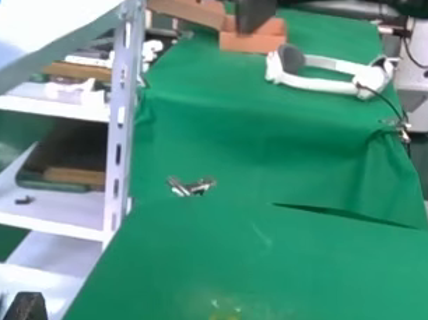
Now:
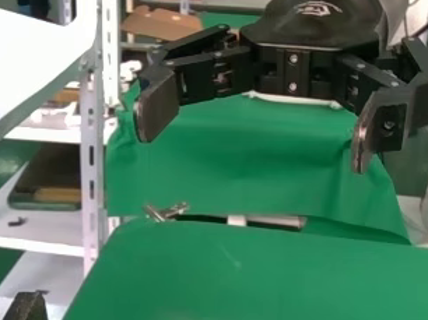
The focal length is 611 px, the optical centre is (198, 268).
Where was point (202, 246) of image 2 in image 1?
[230, 221]
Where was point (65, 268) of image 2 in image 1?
[73, 251]
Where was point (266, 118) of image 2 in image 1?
[291, 103]
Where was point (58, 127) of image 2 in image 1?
[73, 103]
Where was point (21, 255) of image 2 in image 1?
[28, 233]
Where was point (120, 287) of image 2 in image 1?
[145, 257]
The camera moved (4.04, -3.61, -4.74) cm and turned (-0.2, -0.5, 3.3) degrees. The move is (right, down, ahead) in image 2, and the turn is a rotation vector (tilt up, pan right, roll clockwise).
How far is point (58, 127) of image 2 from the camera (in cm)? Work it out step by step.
Match in image 1: (73, 103)
Lens distortion: small
Without the rotation = (73, 103) rotated by (0.2, 0.5, -3.3) degrees = (69, 108)
Disparity in y = 108 - 127 = -19 px
Pixels from centre = 108 - 268 = -160 px
Depth = (focal length × move down - pixels from centre × move ahead) / disparity = (611 × (-3.61) - (-160) × (-4.74)) / (-19) = (-2205.71 - 758.4) / (-19) = -2964.11 / (-19) = 156.0 cm
